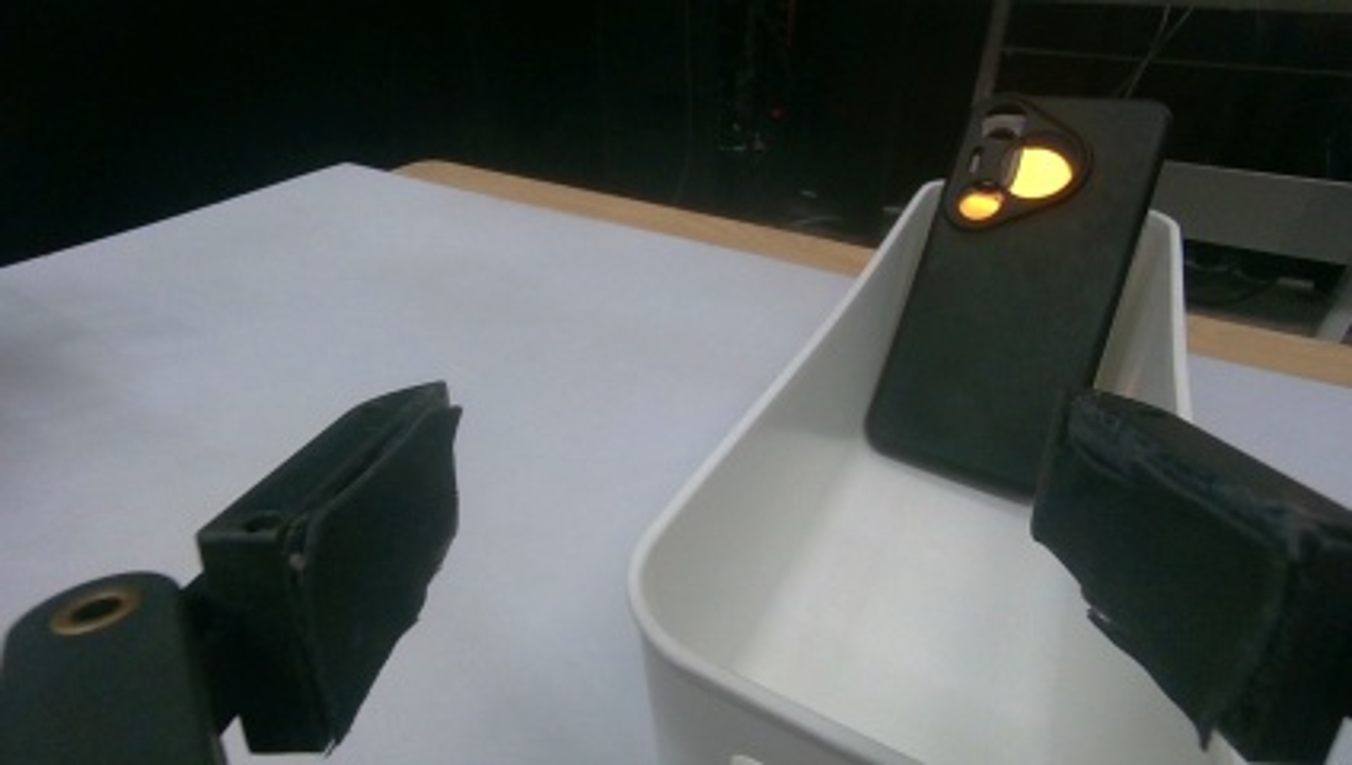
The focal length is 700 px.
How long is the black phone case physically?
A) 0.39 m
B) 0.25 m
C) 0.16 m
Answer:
C) 0.16 m
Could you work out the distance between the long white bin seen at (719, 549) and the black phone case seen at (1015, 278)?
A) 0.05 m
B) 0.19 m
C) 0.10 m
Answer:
B) 0.19 m
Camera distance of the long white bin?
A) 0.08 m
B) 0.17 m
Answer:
B) 0.17 m
